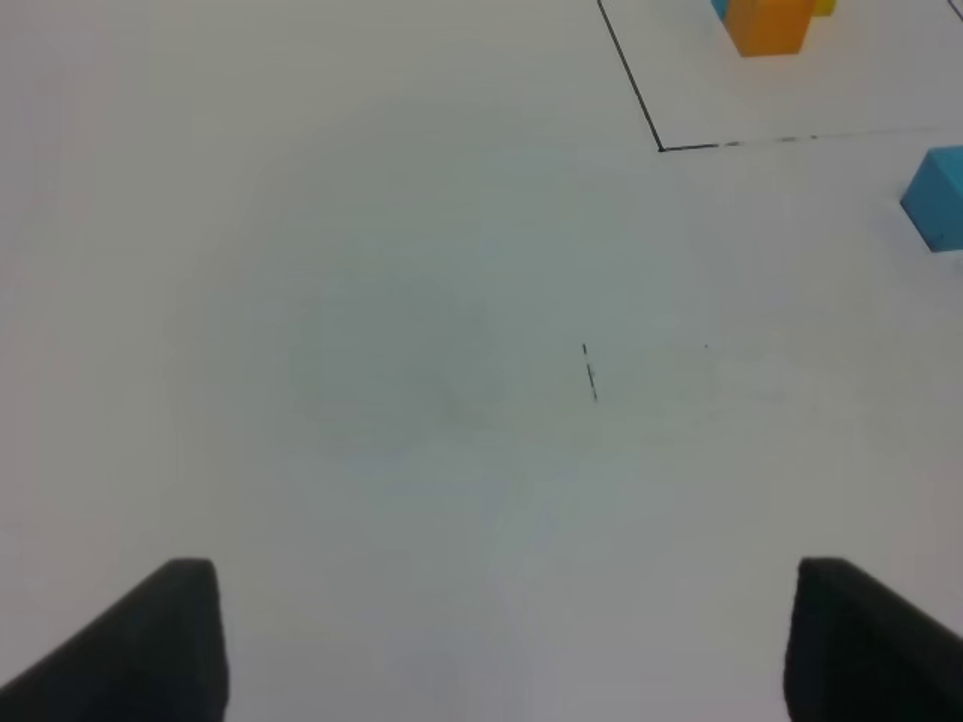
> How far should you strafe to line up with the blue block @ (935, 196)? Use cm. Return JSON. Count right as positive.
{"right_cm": 23.3}
